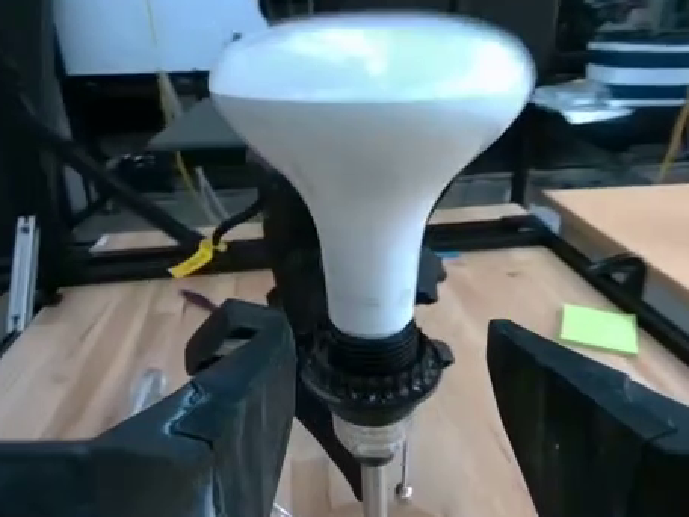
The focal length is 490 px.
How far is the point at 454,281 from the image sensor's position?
2.169 feet

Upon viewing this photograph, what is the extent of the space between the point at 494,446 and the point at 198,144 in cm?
78.1

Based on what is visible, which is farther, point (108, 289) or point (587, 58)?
point (587, 58)

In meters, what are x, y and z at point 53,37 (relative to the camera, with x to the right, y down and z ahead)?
(-1.362, -1.037, 2.288)

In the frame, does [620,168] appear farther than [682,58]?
Yes

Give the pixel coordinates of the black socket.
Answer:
[370, 366]

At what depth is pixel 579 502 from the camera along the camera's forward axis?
7.1cm

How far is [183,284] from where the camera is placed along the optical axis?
0.684 metres

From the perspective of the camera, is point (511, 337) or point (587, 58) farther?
point (587, 58)

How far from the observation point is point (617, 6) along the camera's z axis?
2.925 m

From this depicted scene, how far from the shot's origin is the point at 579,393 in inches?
2.79

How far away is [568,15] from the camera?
2.929m

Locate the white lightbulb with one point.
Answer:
[372,120]

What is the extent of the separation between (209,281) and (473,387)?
0.389 metres

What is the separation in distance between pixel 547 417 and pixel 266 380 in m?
0.046

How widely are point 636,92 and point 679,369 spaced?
1.818m

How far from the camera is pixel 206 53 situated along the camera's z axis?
2.426 m

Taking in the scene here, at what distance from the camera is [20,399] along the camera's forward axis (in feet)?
1.572

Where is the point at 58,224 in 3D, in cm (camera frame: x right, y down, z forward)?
(-38.3, -4.6, 65.7)
